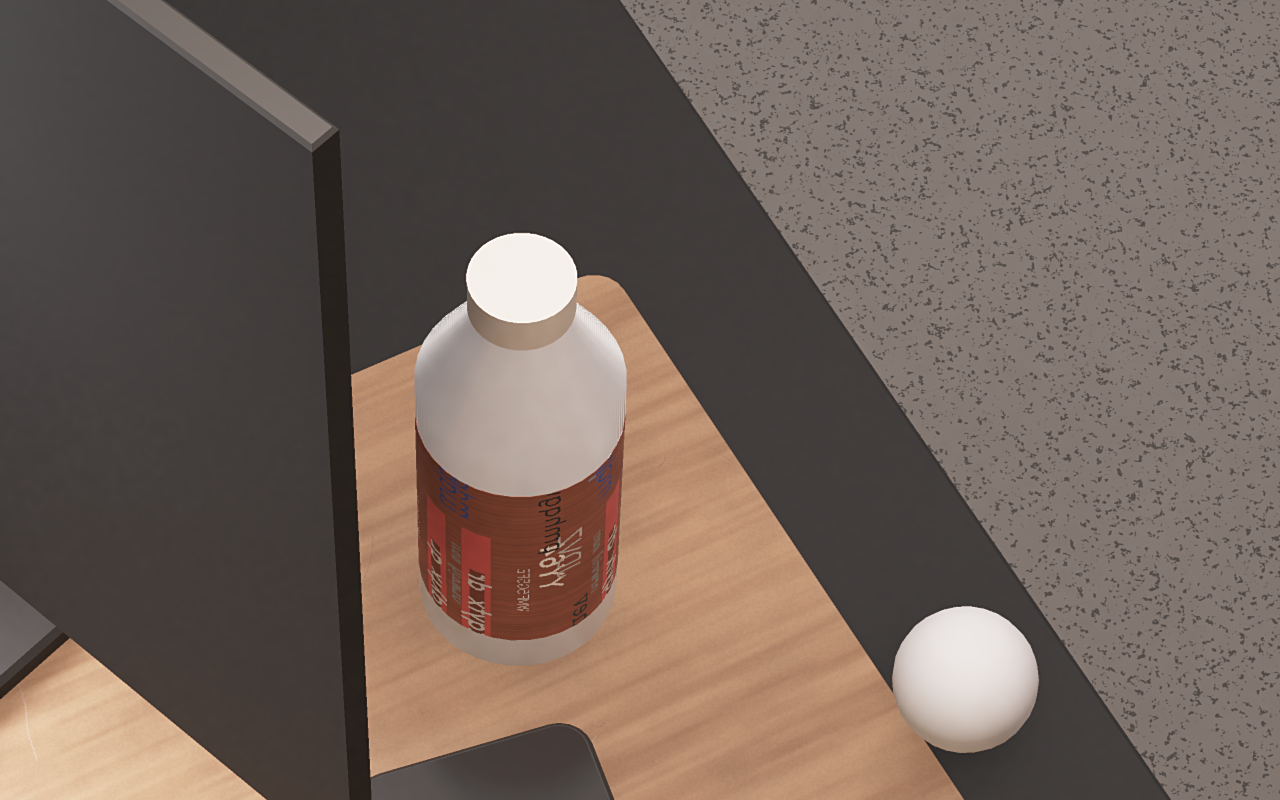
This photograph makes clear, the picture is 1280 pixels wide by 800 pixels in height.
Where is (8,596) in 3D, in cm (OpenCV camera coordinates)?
(-18.8, 5.9, 120.2)

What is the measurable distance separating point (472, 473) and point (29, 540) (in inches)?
4.91

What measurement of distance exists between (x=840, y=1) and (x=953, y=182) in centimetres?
14.9

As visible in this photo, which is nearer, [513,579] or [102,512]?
[102,512]

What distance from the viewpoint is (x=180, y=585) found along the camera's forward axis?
1.029 meters

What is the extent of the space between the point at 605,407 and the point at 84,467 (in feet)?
0.542

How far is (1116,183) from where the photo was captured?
2.369m

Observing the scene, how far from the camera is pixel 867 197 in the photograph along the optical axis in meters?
2.357

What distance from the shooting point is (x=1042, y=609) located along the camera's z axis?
86.74 inches

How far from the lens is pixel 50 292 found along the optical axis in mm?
962

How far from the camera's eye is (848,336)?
1.279 m

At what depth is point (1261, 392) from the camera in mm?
2289

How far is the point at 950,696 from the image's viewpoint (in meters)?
1.163

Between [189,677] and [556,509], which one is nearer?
[189,677]

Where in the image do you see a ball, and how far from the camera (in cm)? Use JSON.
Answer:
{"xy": [965, 679], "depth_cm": 116.2}

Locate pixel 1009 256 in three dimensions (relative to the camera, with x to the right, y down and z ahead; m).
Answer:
(0.214, -0.083, 2.336)

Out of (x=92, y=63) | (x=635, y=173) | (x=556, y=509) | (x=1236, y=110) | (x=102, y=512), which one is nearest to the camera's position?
(x=92, y=63)

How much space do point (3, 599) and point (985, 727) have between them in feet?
0.963
